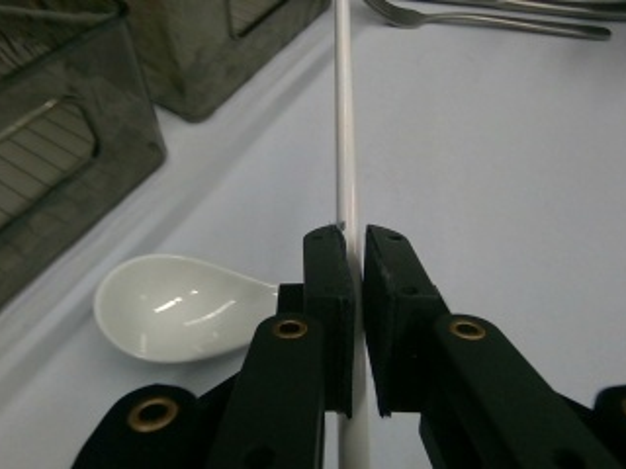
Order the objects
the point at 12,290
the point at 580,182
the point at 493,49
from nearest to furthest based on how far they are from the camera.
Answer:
1. the point at 12,290
2. the point at 580,182
3. the point at 493,49

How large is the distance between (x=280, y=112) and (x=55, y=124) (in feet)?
0.390

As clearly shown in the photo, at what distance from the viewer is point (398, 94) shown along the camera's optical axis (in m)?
0.254

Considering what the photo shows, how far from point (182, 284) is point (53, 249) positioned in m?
0.061

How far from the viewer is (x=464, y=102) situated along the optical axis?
0.832ft

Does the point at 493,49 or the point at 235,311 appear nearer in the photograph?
the point at 235,311

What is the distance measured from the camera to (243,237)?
197mm

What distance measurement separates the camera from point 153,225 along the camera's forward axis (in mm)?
198

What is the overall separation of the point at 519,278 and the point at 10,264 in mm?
213

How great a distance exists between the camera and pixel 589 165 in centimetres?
23.2

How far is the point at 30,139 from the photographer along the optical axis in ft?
0.708

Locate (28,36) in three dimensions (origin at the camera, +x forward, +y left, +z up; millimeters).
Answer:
(216, 145, 101)

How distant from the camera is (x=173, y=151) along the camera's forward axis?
8.75 inches

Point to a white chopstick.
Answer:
(345, 126)

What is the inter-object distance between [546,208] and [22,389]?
0.245 meters

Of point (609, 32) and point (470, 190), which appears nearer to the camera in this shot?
point (470, 190)

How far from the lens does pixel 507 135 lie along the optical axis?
240mm

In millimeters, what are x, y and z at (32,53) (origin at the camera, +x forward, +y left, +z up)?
(224, 149, 96)
